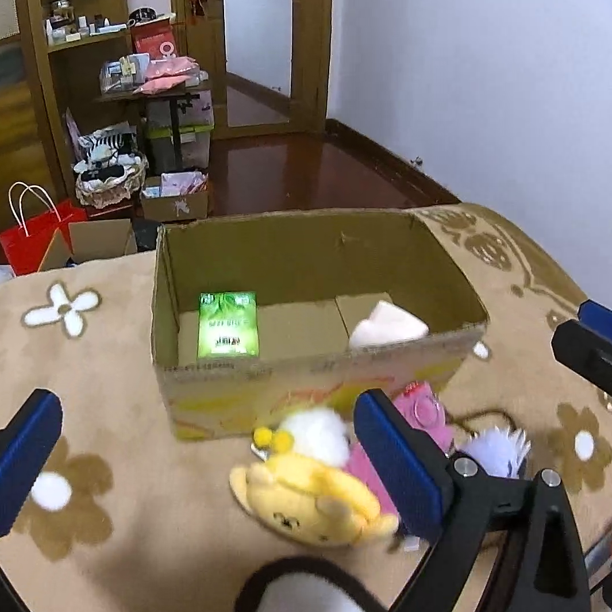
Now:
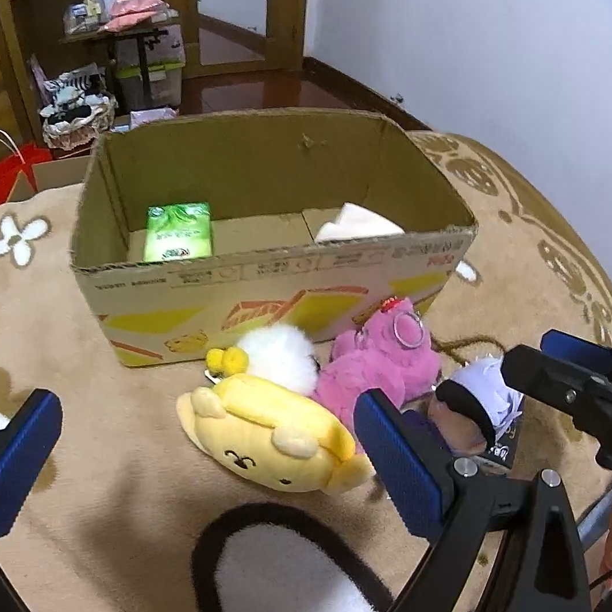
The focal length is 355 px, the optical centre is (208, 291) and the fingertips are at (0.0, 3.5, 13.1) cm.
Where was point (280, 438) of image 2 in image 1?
[321, 503]
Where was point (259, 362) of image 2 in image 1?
[303, 442]
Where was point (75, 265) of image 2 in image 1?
[157, 364]
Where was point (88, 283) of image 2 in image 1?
[167, 379]
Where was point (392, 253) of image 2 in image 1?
[417, 351]
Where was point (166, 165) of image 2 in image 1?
[218, 259]
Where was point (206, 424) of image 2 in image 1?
[258, 493]
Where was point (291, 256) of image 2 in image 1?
[336, 360]
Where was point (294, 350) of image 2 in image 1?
[331, 430]
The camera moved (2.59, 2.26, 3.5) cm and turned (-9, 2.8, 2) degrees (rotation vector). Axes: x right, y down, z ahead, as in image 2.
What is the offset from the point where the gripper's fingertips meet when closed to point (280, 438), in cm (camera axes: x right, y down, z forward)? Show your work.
Match in image 1: (321, 503)
Lens distortion: too large to triangulate
Depth ~ 14.1 cm
Right of the camera ~ 3.1 cm
Down from the camera ~ 6.3 cm
From the fingertips = (right, down, depth) - fingertips = (3.1, 6.3, 14.1) - (0.0, 3.5, 13.1) = (3.1, 2.8, 1.0) cm
Would closing now pinch that exact spot? no
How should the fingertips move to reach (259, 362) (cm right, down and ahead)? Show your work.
Match in image 1: (303, 442)
Lens distortion: too large to triangulate
Depth ~ 19.4 cm
Right of the camera = (x - centre x) * depth / focal length = (259 - 208) * 19.4 / 355 = 2.8 cm
Down from the camera = (y - centre y) * depth / focal length = (362 - 291) * 19.4 / 355 = 3.9 cm
From the fingertips = (right, down, depth) - fingertips = (2.8, 3.9, 19.4) - (0.0, 3.5, 13.1) = (2.8, 0.4, 6.3) cm
Would closing now pinch that exact spot? no
